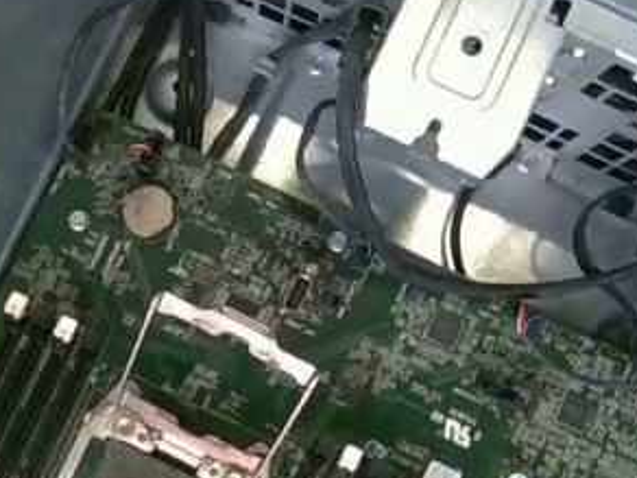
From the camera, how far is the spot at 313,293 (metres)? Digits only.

0.336

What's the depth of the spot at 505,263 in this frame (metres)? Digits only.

0.360

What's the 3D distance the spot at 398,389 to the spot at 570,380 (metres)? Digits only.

0.066

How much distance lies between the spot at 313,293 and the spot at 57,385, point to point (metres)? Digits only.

0.104

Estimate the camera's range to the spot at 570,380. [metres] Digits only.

0.341

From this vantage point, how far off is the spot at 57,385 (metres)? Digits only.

0.318

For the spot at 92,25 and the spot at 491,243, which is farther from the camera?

spot at 491,243

